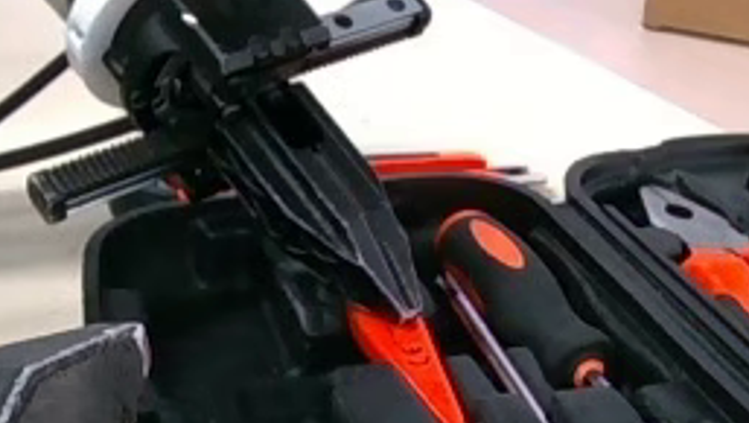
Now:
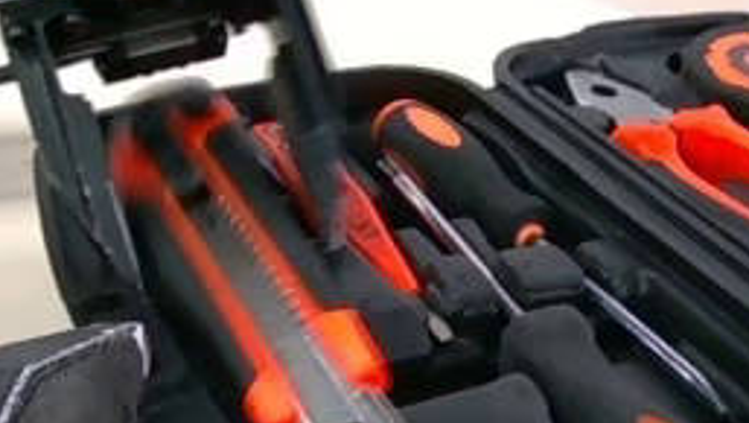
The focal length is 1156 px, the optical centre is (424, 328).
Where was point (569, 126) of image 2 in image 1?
[639, 251]
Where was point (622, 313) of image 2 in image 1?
out of view
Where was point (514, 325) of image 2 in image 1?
out of view
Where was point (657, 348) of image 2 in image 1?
out of view
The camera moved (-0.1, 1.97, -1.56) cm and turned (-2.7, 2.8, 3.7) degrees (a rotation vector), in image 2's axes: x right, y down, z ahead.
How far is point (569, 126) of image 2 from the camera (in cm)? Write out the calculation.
In image 1: (639, 251)
Lens distortion: small
Corrected for the turn = (639, 251) rotated by (2.7, -2.8, -3.7) degrees = (575, 185)
Shift in y = 185 − 126 = 59 px
Pixels from centre = 185 − 328 = -143 px
Depth = (focal length × move down − pixels from centre × move ahead) ÷ shift = (1156 × 1.97 − (-143) × (-1.56)) ÷ 59 = (2277.32 − 223.08) ÷ 59 = 2054.24 ÷ 59 = 34.8 cm
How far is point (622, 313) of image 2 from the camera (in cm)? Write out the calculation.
In image 1: out of view, so can't triangulate
Depth by eye ≈ 27.4 cm
